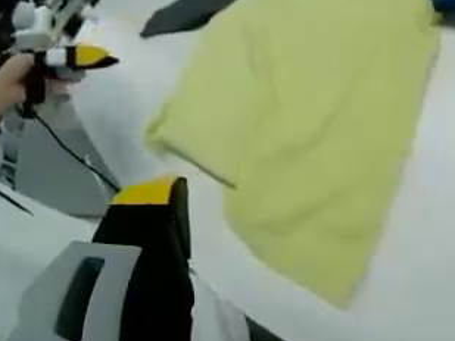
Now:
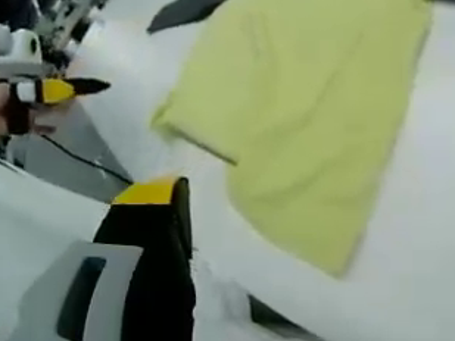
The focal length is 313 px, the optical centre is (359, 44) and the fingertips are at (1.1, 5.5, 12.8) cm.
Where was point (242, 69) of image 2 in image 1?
[239, 86]
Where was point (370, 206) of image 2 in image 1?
[375, 240]
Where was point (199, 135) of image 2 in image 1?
[195, 154]
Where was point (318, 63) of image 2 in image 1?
[320, 86]
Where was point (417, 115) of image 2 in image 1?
[424, 144]
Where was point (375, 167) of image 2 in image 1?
[381, 199]
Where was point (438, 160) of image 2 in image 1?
[444, 193]
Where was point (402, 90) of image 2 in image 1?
[409, 119]
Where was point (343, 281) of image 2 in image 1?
[348, 310]
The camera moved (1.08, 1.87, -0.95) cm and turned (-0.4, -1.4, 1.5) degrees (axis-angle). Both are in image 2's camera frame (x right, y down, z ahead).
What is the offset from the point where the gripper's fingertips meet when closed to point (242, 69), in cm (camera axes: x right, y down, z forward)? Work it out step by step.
Same point in image 1: (239, 86)
Lens distortion: too large to triangulate
Estimated depth: about 33.9 cm
Right of the camera: about -13.4 cm
Down from the camera: about 3.0 cm
Offset = (right, down, depth) - fingertips = (-13.4, 3.0, 33.9) - (1.1, 5.5, 12.8) = (-14.5, -2.5, 21.1) cm
Is that point where the fingertips would close? no
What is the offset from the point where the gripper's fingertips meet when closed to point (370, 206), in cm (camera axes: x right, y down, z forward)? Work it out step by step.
Same point in image 1: (375, 240)
Lens distortion: too large to triangulate
Estimated depth: about 19.0 cm
Right of the camera: about 0.7 cm
Down from the camera: about 11.0 cm
Offset = (right, down, depth) - fingertips = (0.7, 11.0, 19.0) - (1.1, 5.5, 12.8) = (-0.4, 5.5, 6.2) cm
Is that point where the fingertips would close? no
